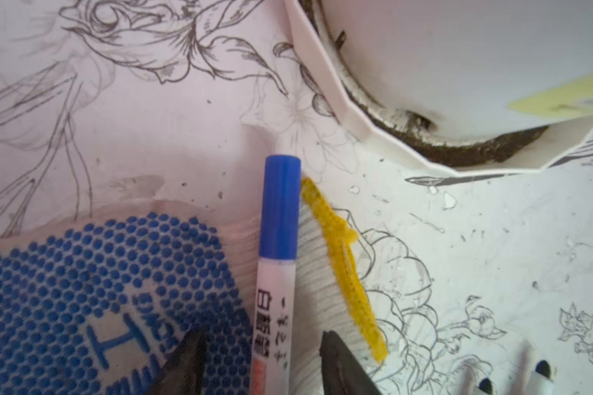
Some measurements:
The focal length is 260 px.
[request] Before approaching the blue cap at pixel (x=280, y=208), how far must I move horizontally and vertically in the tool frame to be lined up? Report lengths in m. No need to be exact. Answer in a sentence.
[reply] The in-plane displacement from the gripper axis to the blue cap at pixel (x=280, y=208) amounts to 0.01 m right and 0.04 m up.
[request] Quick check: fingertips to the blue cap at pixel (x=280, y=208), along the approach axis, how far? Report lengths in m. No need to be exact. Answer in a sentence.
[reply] Along the tool axis, the blue cap at pixel (x=280, y=208) sits beyond the tool tip by 0.02 m.
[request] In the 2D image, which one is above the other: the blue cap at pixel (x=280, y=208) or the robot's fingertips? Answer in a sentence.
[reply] The blue cap at pixel (x=280, y=208) appears above the robot's fingertips in the 2D image.
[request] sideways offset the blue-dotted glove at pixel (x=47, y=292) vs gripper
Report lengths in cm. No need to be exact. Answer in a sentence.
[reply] Seen from the wrist camera, the blue-dotted glove at pixel (x=47, y=292) is offset from the fingertips by 7 cm left.
